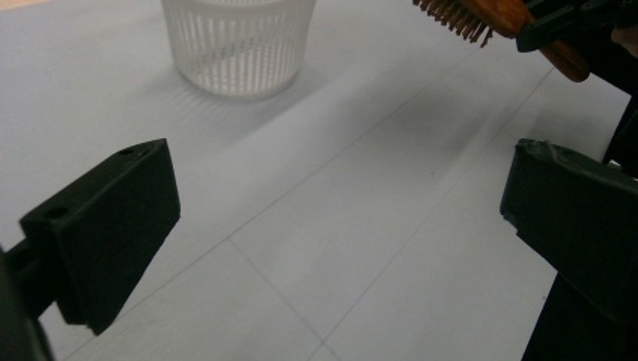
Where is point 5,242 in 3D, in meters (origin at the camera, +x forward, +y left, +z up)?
(0.192, 0.185, -0.037)

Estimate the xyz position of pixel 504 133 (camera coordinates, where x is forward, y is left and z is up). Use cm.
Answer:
(36.2, -20.7, 5.3)

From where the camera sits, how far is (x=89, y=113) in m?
0.253

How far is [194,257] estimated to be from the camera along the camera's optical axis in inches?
8.38

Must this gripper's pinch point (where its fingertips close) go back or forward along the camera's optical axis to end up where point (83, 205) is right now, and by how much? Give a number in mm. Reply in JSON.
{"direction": "back", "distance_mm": 50}

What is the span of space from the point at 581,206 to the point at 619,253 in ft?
0.034

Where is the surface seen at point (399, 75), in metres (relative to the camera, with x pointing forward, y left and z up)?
(0.373, -0.092, 0.120)

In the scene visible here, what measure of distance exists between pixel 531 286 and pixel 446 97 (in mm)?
215

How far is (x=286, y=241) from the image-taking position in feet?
0.767

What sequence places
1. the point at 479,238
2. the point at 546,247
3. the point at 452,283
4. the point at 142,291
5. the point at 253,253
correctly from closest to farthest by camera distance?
the point at 546,247 → the point at 142,291 → the point at 253,253 → the point at 452,283 → the point at 479,238

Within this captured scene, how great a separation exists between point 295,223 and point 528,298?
19.3cm

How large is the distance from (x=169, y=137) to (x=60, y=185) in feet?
0.255

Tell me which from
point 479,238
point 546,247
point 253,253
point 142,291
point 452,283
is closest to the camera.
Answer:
point 546,247

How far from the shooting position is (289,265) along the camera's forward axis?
0.738 feet

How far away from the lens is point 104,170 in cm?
6.9

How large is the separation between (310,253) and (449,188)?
0.484 ft

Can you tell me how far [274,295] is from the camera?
211 millimetres

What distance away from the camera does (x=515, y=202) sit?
0.083m

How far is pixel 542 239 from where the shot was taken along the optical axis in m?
0.076

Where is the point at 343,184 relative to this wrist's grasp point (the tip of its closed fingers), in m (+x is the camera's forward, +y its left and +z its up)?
(0.165, -0.016, -0.008)

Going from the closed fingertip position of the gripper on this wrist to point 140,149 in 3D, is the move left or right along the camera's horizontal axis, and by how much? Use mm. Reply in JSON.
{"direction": "left", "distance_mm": 47}

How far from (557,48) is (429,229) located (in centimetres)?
19.3

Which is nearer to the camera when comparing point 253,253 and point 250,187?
point 253,253

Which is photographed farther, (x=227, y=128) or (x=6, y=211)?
(x=227, y=128)

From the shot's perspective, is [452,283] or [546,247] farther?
[452,283]

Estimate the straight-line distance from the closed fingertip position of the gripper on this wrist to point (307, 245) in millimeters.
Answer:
139

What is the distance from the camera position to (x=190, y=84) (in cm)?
29.4
